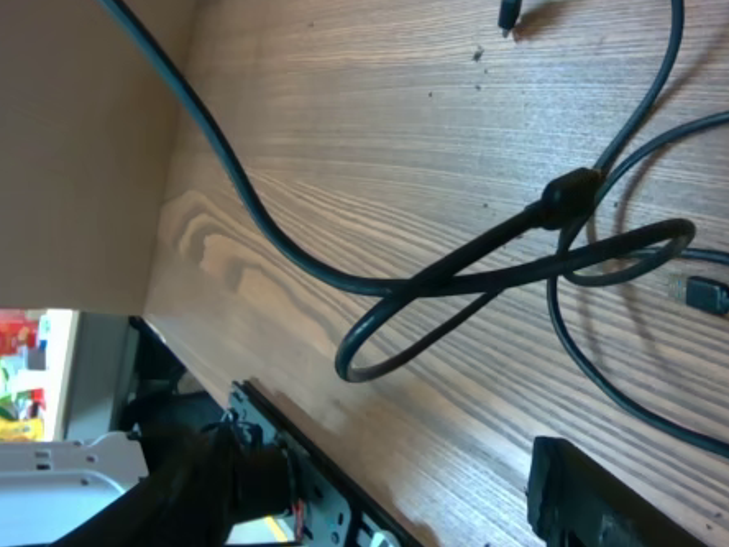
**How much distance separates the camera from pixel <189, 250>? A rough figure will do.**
Pixel <189, 250> sits about 78 cm away.

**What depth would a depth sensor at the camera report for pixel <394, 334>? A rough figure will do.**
Pixel <394, 334> sits about 43 cm away.

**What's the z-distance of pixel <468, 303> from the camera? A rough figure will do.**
I'd estimate 37 cm.

